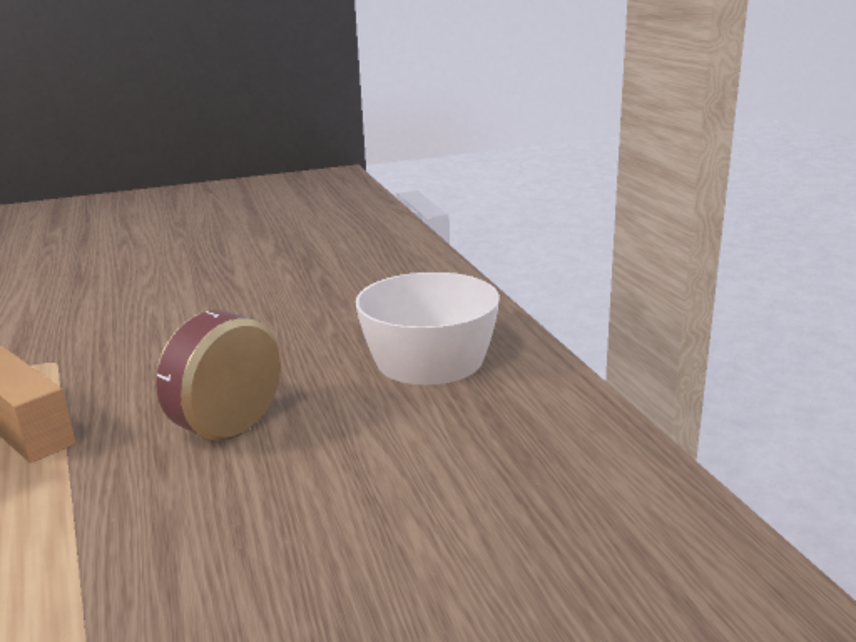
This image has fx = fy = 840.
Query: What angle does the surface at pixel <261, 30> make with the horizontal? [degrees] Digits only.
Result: 90
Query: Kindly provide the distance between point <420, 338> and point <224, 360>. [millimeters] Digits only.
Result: 141
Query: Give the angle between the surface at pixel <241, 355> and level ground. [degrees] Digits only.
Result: 90
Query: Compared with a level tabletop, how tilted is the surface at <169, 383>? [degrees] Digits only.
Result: 74
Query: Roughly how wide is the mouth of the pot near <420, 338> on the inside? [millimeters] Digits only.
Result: 108
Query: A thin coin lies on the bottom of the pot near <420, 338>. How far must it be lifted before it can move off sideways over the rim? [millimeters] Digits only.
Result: 52
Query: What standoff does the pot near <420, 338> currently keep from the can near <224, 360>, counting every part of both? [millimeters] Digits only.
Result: 71
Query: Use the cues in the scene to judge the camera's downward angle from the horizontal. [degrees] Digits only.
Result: 24
